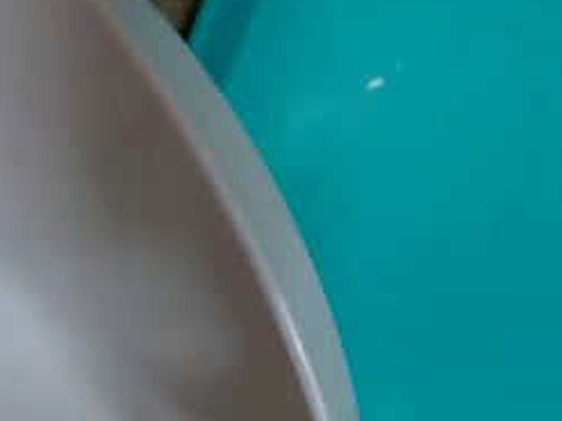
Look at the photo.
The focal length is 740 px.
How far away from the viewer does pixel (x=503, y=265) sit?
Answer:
About 9.9 in from the camera.
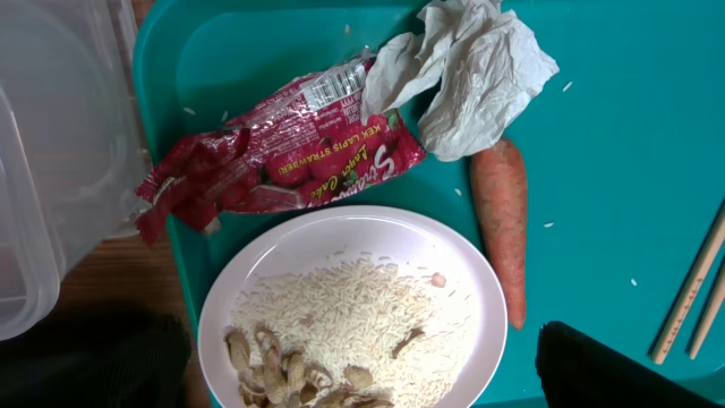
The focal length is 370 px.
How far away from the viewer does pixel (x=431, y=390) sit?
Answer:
About 10.1 in from the camera.
